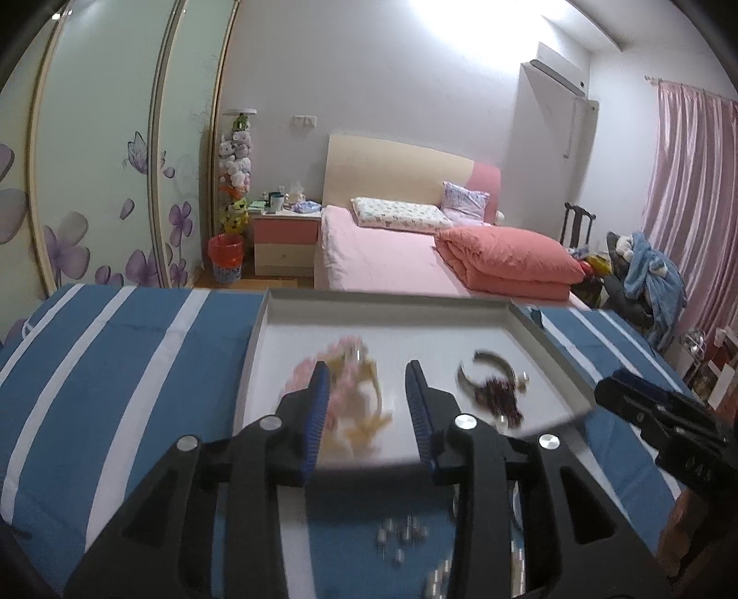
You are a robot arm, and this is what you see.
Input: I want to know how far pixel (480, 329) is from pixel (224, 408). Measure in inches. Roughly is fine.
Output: about 12 in
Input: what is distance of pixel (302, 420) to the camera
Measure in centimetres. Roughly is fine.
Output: about 8 cm
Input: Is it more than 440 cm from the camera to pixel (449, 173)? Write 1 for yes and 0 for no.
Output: 0
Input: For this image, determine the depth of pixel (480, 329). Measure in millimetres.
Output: about 353 mm
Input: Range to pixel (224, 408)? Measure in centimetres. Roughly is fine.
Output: about 20 cm
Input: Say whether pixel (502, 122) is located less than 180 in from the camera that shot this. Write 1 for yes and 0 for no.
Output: 1
